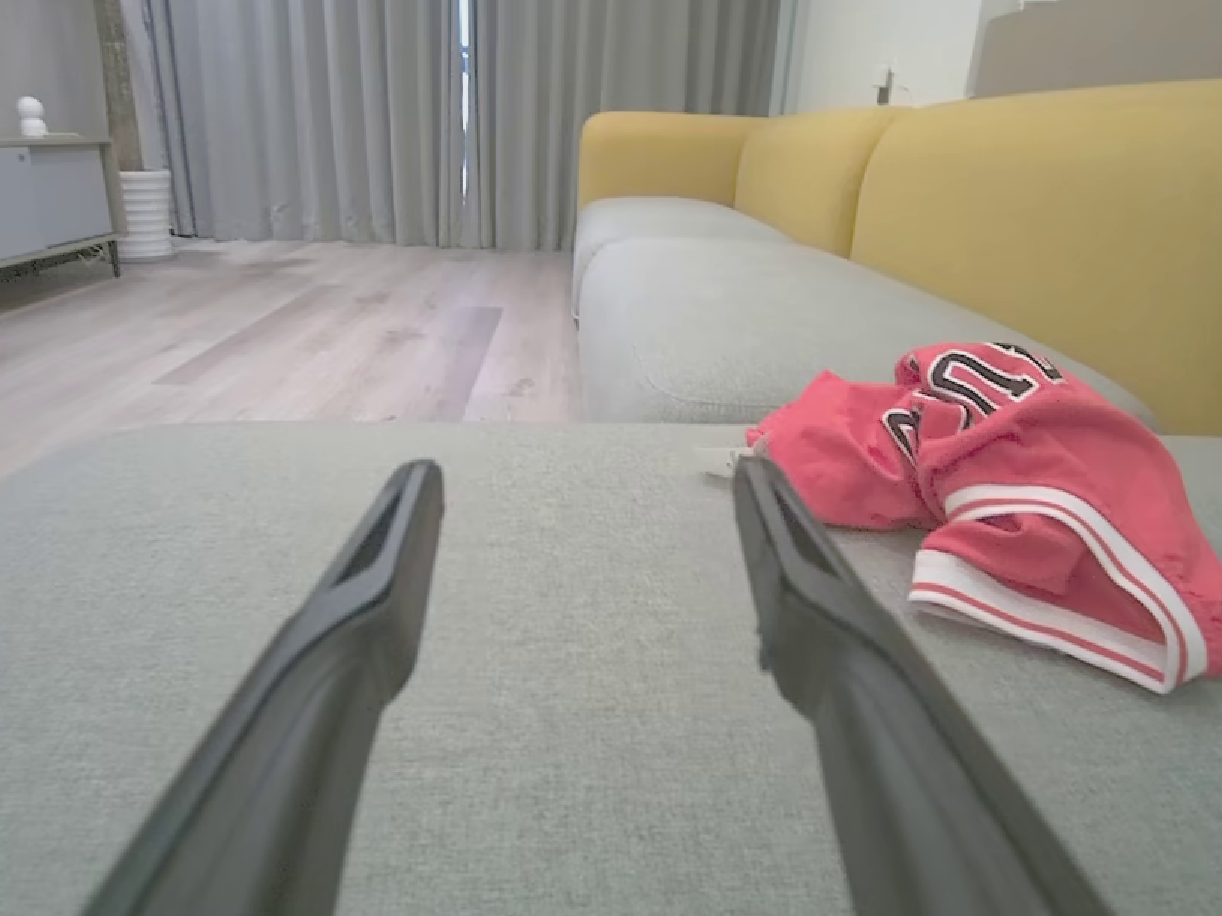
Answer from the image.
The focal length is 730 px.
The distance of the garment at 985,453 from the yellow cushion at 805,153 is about 77 inches.
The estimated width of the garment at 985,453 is 7 inches.
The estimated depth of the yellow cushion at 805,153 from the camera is 80 inches.
